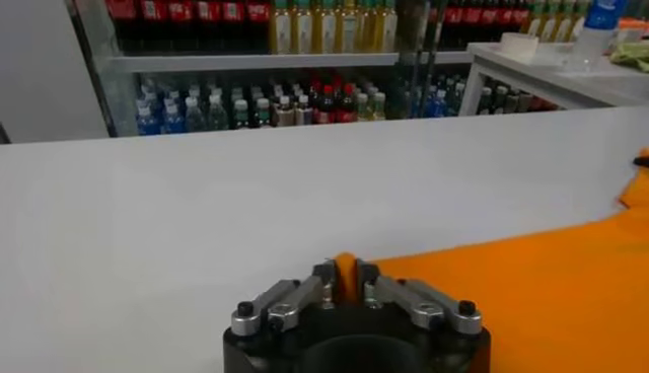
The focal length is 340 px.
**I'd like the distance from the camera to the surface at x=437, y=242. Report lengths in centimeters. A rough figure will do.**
27 centimeters

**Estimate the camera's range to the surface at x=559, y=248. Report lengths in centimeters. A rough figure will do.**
26 centimeters

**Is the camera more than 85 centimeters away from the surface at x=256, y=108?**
Yes

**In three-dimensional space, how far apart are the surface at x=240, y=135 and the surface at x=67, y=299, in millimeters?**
241 millimeters

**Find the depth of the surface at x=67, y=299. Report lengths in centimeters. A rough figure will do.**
21 centimeters

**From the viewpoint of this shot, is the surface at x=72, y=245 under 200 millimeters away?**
No

